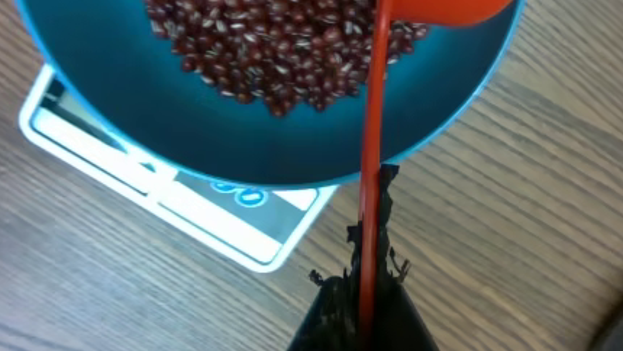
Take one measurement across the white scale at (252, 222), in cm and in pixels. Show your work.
Real size ≈ 15.4 cm
Edge pixels: (21, 113), (304, 232)
Size in the image = √((304 − 21)² + (232 − 113)²) = 307 px
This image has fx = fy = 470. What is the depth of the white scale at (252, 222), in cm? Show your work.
Distance from the camera = focal length × real size ÷ size in the image = 470 × 15.4 ÷ 307 = 23.6 cm
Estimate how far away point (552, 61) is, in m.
0.27
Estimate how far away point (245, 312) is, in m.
0.28
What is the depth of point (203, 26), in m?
0.19
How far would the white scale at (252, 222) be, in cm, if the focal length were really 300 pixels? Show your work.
Distance from the camera = focal length × real size ÷ size in the image = 300 × 15.4 ÷ 307 = 15.0 cm
